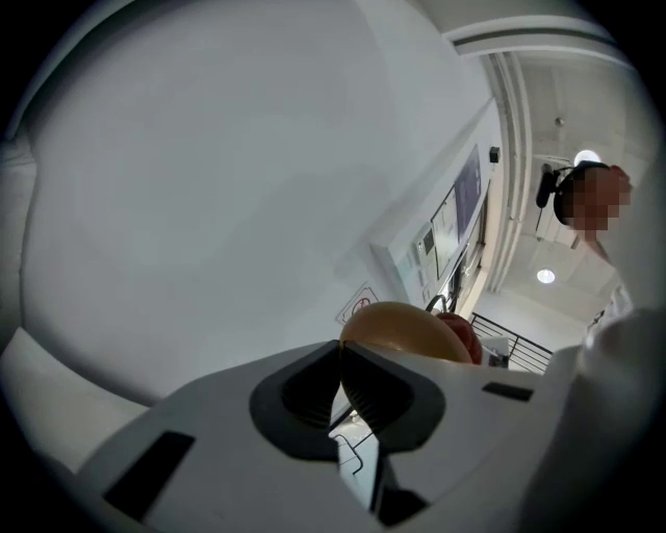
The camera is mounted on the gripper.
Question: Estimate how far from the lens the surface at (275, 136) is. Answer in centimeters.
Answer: 16.9

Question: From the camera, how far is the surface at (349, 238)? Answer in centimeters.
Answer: 30.5

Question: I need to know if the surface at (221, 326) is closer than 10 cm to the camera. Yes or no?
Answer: no

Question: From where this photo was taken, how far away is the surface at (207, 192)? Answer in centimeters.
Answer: 14.9

